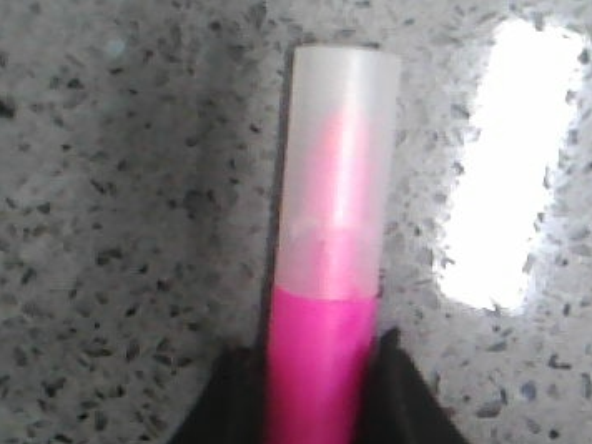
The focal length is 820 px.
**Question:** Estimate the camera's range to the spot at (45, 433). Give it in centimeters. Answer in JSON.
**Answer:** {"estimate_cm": 13.2}

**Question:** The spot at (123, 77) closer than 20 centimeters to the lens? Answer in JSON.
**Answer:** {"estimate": true}

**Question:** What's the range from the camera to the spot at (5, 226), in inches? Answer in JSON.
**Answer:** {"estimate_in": 5.0}

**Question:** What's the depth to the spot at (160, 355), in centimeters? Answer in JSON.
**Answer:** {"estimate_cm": 13.0}

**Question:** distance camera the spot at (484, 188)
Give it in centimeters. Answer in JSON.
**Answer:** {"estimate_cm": 12.6}

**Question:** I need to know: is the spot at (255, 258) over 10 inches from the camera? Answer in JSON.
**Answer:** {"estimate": false}

